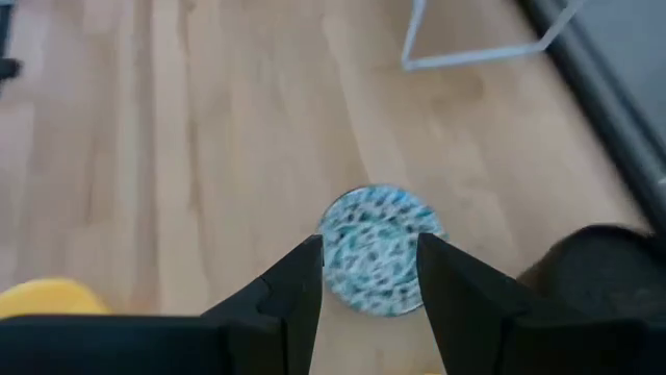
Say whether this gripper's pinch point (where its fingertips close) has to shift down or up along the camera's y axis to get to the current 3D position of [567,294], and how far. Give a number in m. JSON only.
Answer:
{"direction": "down", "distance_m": 0.064}

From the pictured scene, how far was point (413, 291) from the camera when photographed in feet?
1.017

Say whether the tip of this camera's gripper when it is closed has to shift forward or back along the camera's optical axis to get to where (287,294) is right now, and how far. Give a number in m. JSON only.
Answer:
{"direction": "back", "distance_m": 0.044}

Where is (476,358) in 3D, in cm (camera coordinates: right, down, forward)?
(2.9, 3.5, 6.9)

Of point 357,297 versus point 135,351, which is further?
point 357,297

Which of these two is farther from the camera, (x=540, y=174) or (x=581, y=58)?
(x=581, y=58)

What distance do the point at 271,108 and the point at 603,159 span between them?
41.6cm

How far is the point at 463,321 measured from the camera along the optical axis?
0.074 m

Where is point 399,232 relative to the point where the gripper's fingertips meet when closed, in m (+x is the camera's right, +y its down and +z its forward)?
(0.056, 0.026, 0.239)

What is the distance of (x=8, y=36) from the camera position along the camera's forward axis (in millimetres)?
450

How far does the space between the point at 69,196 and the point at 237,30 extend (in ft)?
0.976

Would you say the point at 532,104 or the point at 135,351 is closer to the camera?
the point at 135,351

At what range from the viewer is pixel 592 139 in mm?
422

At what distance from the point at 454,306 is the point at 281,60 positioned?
43.6 cm

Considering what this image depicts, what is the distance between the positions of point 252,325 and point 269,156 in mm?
362

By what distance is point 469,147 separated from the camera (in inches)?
16.20

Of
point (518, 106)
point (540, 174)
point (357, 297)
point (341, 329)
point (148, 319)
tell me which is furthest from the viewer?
point (518, 106)

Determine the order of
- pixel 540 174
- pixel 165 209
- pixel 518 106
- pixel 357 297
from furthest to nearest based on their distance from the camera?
pixel 518 106, pixel 540 174, pixel 165 209, pixel 357 297

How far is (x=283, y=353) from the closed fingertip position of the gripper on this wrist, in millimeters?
55

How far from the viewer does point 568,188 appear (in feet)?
1.295

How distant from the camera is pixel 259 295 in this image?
0.065m

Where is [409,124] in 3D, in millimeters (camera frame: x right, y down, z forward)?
(93, -82, 421)

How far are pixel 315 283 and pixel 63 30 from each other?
0.577 m

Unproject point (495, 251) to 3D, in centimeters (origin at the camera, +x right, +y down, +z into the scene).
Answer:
(17.4, 6.7, 36.2)

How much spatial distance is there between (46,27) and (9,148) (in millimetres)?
191

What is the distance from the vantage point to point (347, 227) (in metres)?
0.343

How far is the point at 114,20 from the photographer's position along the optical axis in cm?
47.0
